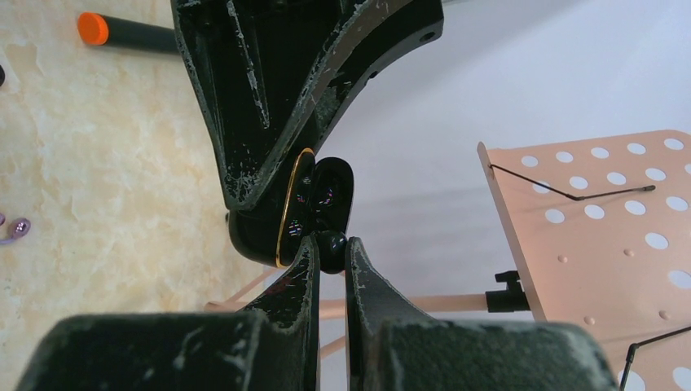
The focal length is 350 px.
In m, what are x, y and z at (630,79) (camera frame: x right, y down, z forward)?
(0.527, -0.220, 0.645)

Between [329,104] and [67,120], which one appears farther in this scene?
[67,120]

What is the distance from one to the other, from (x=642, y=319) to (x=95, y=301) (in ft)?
1.789

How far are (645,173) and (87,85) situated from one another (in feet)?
2.144

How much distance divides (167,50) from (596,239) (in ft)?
1.921

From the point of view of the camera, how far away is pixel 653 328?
31.8cm

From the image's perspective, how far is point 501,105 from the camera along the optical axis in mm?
695

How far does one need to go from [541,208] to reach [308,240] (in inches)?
14.07

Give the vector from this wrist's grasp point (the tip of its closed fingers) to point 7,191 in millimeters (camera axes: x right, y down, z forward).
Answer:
(-295, -27, 160)

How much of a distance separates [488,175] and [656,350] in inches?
9.07

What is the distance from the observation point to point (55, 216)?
34.3 cm

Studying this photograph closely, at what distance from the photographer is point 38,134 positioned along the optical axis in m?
0.336

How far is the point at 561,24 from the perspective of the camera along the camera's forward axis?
2.283ft

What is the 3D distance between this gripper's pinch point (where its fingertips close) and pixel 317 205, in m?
0.023

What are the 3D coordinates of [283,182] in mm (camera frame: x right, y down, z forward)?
(-26, -6, 144)

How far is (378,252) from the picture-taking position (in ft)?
2.292

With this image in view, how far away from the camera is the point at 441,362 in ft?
0.103

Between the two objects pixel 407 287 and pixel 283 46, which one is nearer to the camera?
pixel 283 46

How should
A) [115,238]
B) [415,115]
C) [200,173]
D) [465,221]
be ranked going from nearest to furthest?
[115,238]
[200,173]
[465,221]
[415,115]

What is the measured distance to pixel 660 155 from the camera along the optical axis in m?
0.427

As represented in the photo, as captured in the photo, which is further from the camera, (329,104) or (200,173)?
(200,173)

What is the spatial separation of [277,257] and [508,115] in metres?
0.670

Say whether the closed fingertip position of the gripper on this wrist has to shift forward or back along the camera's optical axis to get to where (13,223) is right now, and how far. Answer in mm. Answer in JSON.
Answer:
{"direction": "forward", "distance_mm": 156}

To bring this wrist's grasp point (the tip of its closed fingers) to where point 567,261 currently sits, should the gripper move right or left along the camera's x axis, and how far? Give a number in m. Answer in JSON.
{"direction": "right", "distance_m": 0.235}

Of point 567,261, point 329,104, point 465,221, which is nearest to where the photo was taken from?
point 329,104

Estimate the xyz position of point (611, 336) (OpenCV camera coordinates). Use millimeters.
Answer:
(242, 126, 317)

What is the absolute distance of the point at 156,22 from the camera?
1.649ft
